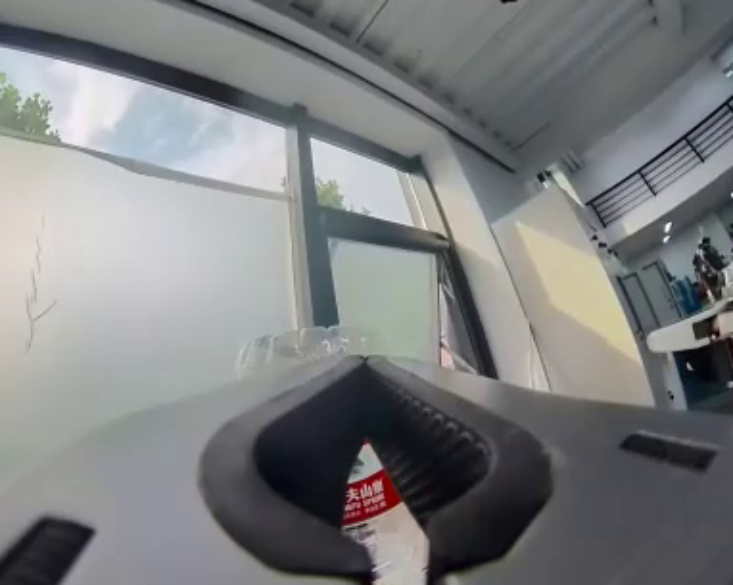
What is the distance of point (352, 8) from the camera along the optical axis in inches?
39.99

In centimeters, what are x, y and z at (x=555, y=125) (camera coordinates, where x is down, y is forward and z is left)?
(-140.8, 204.4, -174.0)

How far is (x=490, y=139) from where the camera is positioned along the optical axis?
1983 mm

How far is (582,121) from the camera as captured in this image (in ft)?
6.197

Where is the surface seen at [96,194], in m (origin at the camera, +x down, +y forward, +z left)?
(-0.259, 0.682, 0.863)

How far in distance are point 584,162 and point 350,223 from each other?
710.6 centimetres

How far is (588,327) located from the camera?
108.5 centimetres

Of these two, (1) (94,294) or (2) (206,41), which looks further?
(2) (206,41)

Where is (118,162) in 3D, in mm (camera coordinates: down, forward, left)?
(-401, 742, 869)

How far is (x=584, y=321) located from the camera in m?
1.097

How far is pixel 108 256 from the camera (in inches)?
26.84

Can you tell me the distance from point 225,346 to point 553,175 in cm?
620.6

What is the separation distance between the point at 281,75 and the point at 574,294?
1.688m

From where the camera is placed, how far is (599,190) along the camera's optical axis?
5.177m

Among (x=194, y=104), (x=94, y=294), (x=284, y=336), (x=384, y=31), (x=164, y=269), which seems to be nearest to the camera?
(x=284, y=336)

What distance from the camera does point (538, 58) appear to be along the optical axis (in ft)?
4.625

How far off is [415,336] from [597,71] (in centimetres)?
250.4

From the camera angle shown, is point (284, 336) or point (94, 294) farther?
point (94, 294)

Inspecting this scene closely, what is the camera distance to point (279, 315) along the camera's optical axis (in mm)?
978

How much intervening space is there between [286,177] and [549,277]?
4.225 feet

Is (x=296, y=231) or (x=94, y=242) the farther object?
(x=296, y=231)

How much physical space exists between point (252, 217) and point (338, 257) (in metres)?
0.387

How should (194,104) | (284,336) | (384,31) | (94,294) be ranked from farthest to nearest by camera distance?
(384,31), (194,104), (94,294), (284,336)
